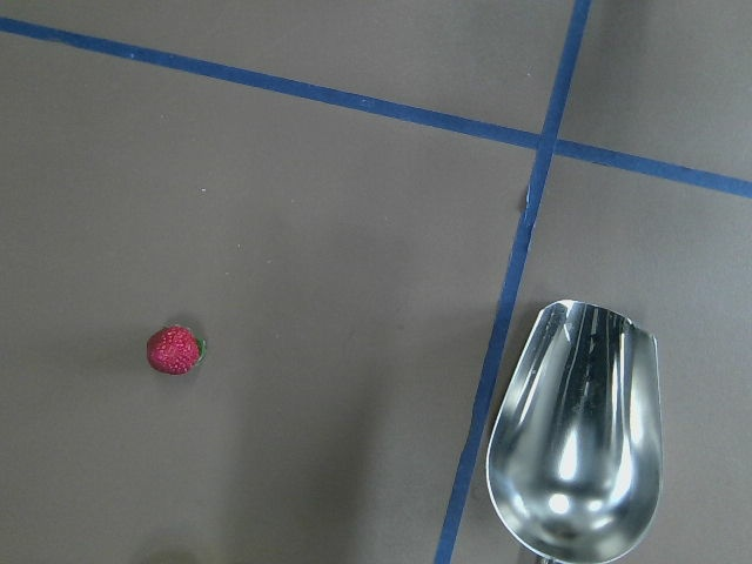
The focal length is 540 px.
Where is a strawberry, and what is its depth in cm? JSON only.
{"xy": [174, 350], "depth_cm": 34.1}
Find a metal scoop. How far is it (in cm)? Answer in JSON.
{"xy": [577, 447], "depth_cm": 32.7}
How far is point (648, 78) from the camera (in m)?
0.349
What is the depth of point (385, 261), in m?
0.358
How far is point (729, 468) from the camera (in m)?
0.337
